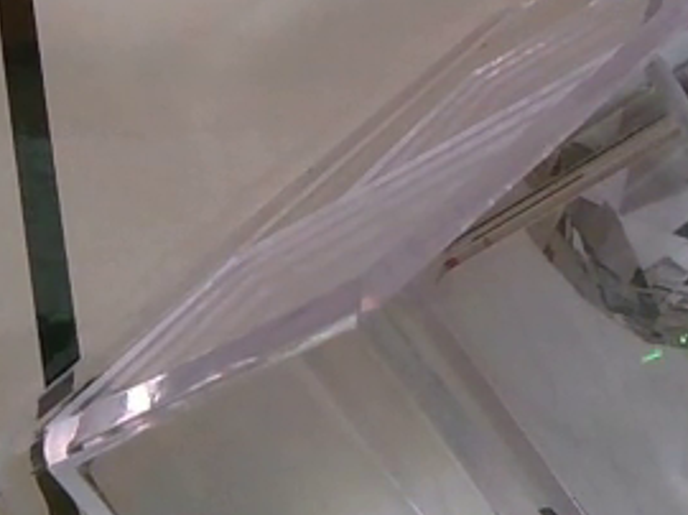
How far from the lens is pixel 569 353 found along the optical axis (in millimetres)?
100

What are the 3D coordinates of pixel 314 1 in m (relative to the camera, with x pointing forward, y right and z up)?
(0.130, -0.004, 0.033)

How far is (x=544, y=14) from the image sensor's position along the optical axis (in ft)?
0.47

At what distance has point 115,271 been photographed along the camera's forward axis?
11.0cm

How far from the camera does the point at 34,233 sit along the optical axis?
10.6cm

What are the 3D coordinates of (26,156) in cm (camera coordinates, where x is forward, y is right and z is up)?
(10.7, -3.3, 1.1)

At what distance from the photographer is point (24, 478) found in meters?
0.10

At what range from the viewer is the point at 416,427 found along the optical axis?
126 millimetres

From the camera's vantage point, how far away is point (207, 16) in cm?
12.1

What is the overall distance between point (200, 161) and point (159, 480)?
0.04 meters

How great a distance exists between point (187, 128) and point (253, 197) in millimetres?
11

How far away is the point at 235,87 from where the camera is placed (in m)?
0.12

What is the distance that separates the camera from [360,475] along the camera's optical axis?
4.74 inches

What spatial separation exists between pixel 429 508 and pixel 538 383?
3.0 cm

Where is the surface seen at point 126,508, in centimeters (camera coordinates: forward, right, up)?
(10.5, -2.2, -2.6)

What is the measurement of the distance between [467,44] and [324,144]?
1.20 inches
